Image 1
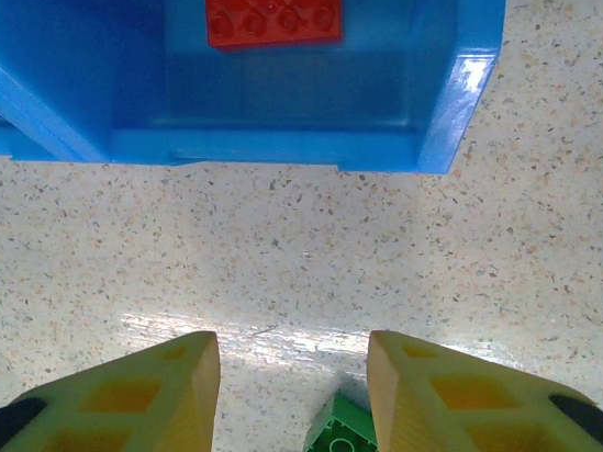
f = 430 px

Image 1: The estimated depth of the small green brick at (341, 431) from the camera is 22.7 centimetres.
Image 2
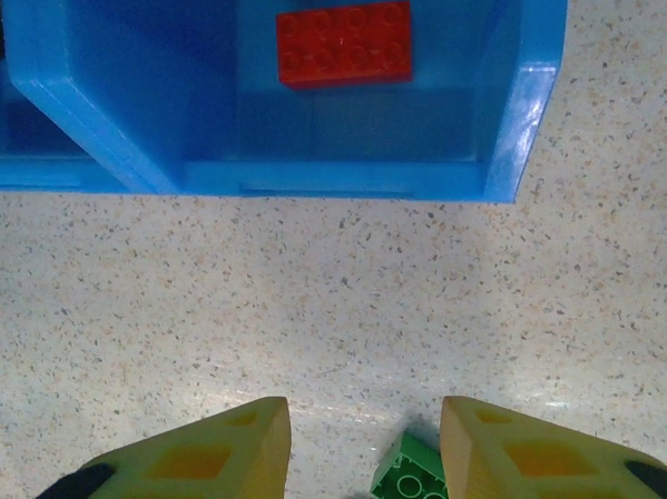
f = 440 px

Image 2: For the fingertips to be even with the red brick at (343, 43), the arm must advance 15.6 centimetres.
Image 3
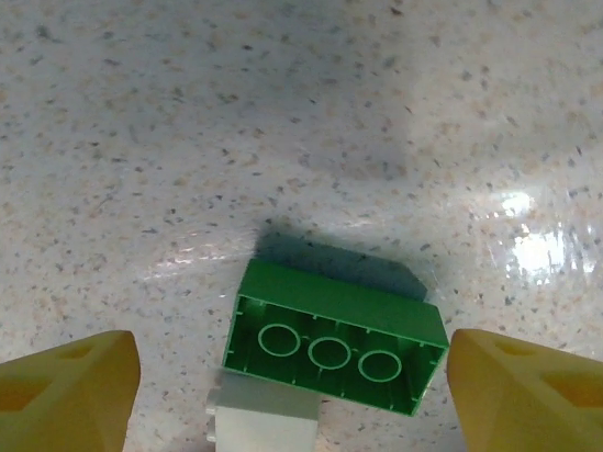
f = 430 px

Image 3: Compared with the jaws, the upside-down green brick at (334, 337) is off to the right.
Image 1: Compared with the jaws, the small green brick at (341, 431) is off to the right.
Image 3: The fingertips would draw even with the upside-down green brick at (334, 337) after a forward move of 2.8 centimetres.
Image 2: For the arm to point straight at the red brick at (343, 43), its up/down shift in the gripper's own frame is 7.2 centimetres up.
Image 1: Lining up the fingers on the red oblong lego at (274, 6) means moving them 0.8 centimetres to the left and 6.2 centimetres up.
